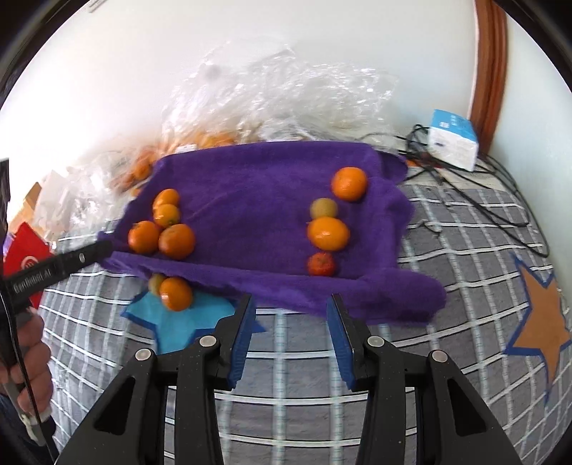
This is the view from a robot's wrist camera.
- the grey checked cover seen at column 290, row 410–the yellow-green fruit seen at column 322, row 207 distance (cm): 18.1
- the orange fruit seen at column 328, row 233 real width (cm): 3.8
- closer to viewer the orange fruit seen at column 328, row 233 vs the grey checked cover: grey checked cover
